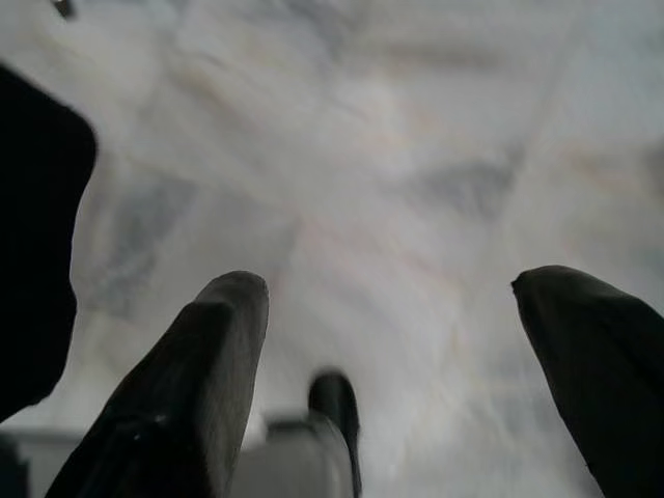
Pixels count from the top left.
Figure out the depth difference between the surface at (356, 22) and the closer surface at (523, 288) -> Approximately 53.5 centimeters
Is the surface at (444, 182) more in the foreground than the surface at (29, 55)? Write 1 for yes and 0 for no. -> 1
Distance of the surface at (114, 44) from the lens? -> Approximately 76.9 centimeters
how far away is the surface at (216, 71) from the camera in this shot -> Approximately 67.1 centimeters
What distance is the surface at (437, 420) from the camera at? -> Approximately 60.8 centimeters
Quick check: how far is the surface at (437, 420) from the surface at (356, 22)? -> Approximately 61.3 centimeters
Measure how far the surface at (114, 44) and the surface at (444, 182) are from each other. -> Approximately 65.6 centimeters
